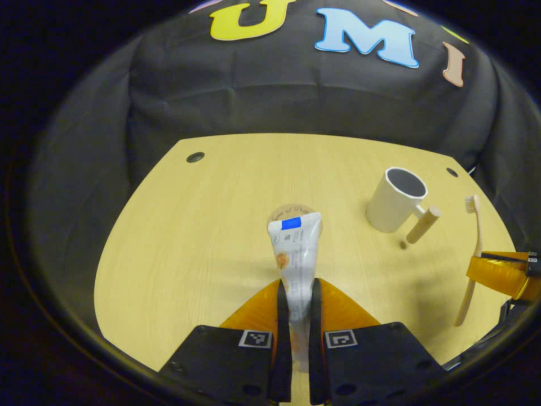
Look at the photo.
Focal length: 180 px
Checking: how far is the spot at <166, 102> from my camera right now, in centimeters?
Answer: Approx. 63.3 centimeters.
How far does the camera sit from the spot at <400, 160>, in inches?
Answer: Approx. 18.2 inches.
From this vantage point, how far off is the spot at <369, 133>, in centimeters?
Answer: Approx. 63.0 centimeters.
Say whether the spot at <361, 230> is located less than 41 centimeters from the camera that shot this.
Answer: Yes.
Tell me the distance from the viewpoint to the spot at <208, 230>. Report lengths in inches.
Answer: Approx. 12.4 inches.
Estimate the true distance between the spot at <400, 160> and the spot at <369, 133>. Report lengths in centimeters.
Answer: Approx. 24.7 centimeters.
